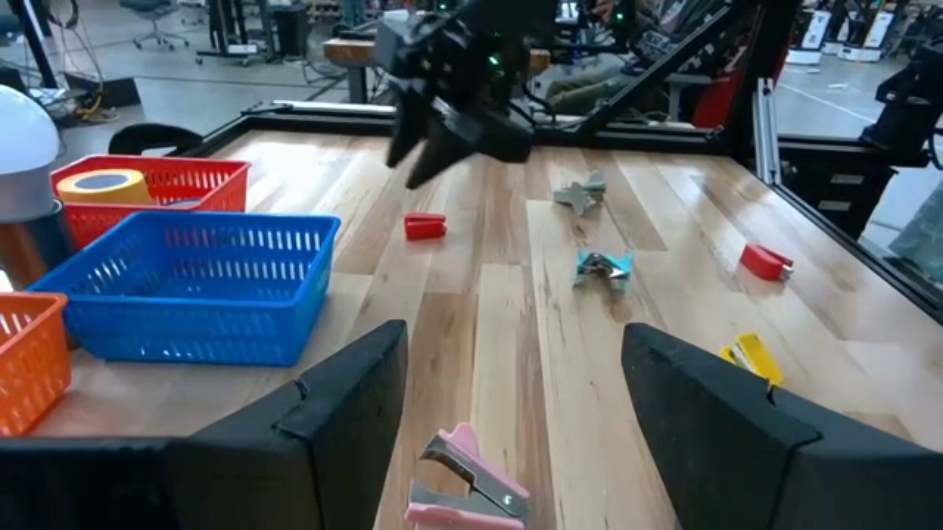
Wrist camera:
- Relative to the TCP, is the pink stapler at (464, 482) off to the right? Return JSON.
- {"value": false}
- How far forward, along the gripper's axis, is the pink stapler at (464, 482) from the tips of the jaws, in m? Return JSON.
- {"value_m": 0.095}
